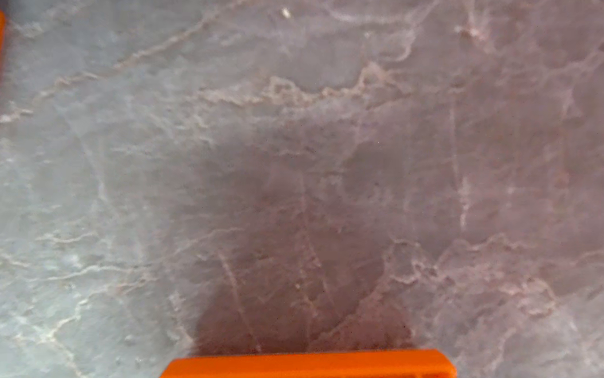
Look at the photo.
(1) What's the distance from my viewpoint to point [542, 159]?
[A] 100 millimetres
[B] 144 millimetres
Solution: [A] 100 millimetres
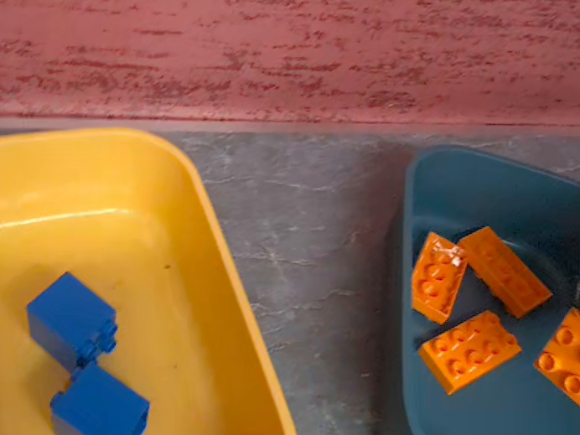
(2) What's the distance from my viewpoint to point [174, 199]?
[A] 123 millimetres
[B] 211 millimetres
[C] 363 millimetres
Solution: [C] 363 millimetres
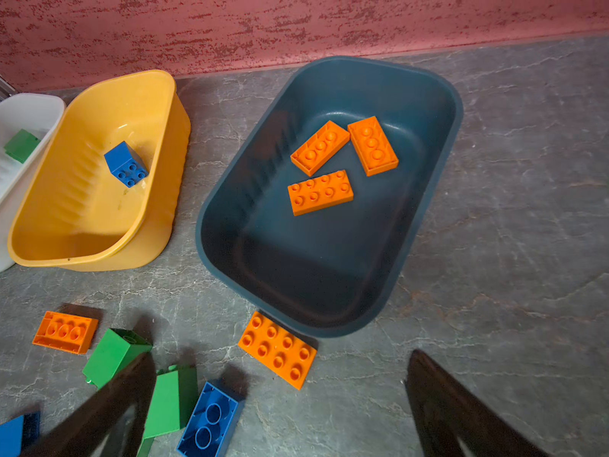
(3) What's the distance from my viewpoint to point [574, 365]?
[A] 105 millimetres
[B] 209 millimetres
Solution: [B] 209 millimetres
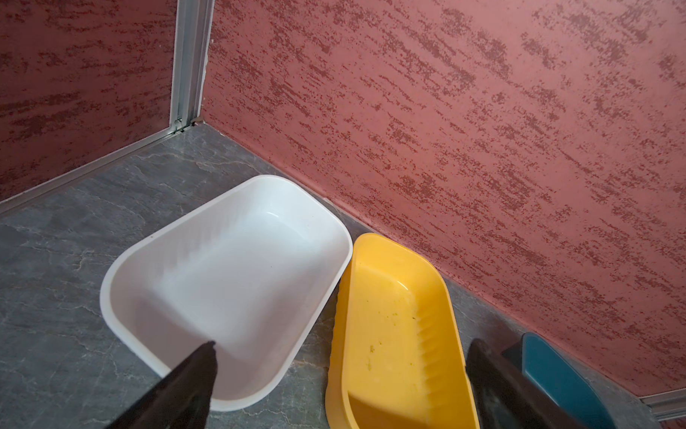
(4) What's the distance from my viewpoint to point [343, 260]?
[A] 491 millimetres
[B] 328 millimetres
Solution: [B] 328 millimetres
